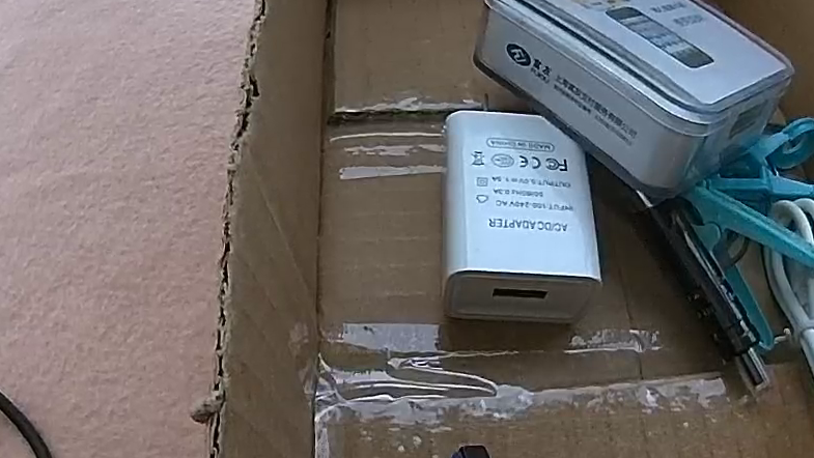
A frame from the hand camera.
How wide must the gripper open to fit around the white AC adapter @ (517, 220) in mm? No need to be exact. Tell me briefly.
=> Roughly 34 mm.
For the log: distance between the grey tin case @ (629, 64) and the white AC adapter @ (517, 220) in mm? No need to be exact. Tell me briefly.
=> Around 46 mm.
